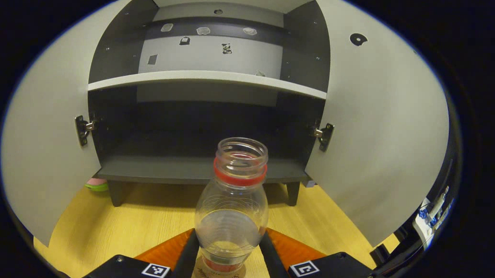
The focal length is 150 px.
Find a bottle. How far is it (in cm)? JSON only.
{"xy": [232, 202], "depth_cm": 9.7}
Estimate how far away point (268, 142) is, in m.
0.46
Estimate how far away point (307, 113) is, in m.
0.32
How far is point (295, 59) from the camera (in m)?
0.34
